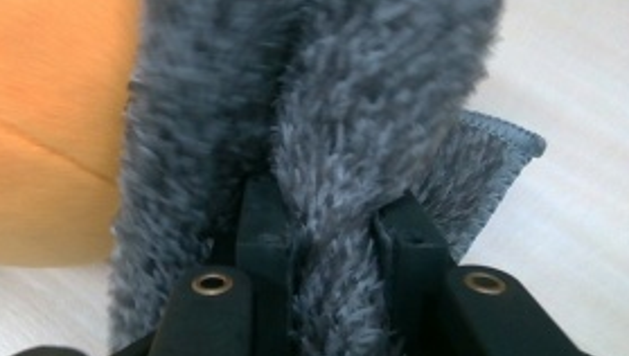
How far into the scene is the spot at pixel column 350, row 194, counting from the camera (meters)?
0.085 m.
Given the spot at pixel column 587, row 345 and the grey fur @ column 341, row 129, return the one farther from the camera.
The spot at pixel column 587, row 345.
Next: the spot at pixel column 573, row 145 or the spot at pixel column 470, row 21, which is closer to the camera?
The spot at pixel column 470, row 21.
